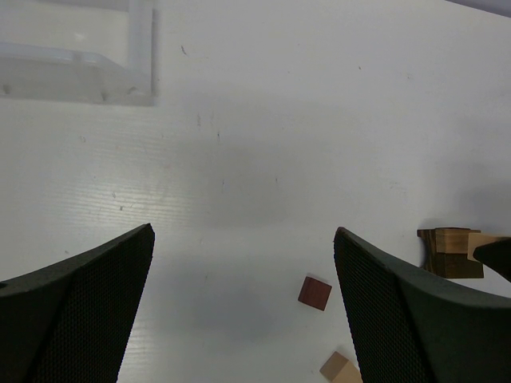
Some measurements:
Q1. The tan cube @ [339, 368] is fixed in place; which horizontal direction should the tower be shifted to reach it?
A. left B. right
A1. A

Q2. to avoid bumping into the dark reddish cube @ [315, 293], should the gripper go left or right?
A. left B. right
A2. A

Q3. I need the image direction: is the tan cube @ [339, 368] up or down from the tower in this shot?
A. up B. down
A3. B

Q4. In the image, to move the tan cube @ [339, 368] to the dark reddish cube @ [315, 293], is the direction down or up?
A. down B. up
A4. B

